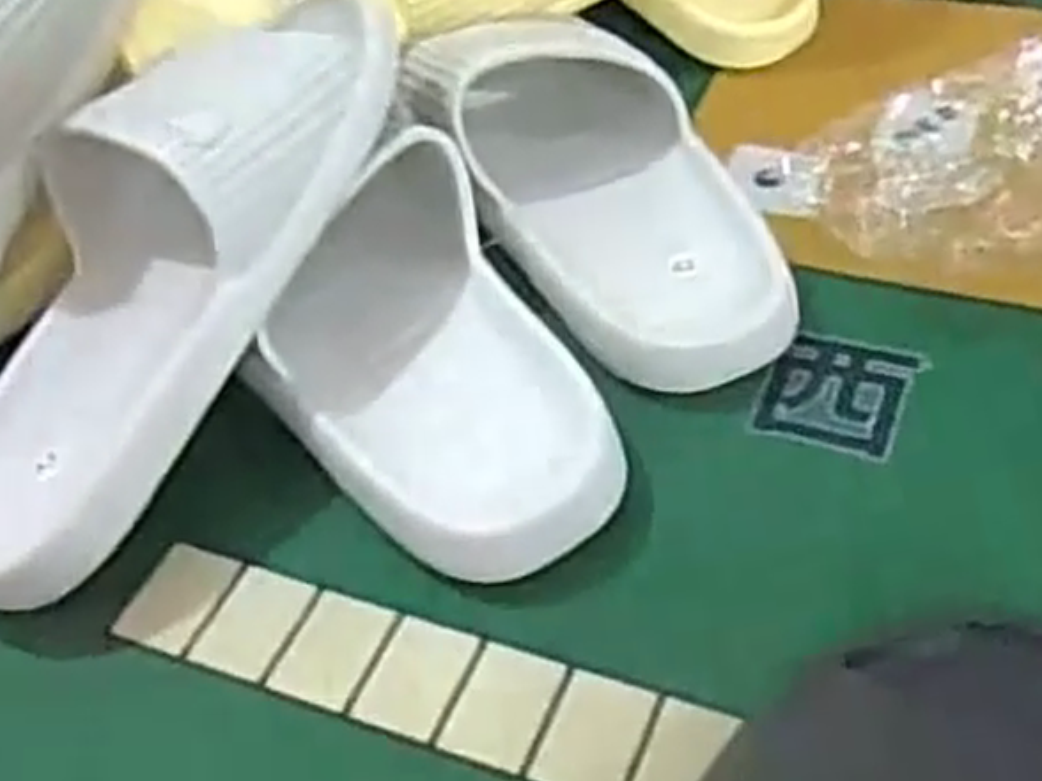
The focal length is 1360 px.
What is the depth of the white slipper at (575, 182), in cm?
57.2
